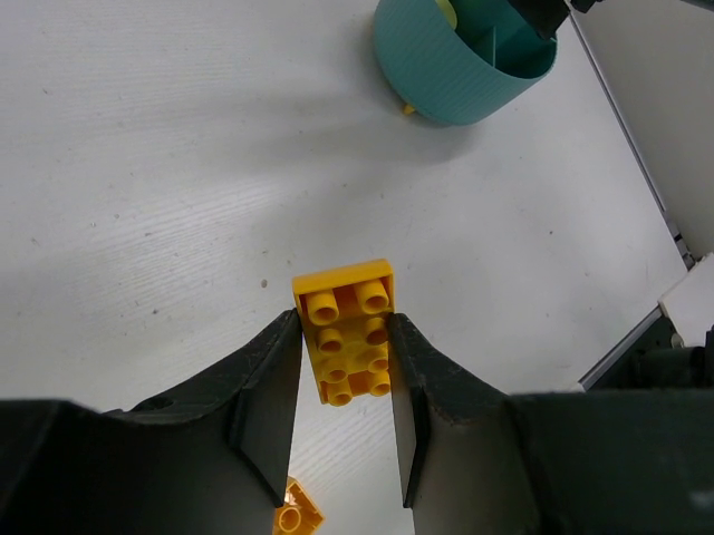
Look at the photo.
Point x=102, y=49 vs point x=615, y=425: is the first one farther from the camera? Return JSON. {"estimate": true}
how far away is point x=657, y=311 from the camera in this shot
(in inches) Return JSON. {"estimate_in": 21.3}
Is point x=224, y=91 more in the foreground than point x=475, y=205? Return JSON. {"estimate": true}
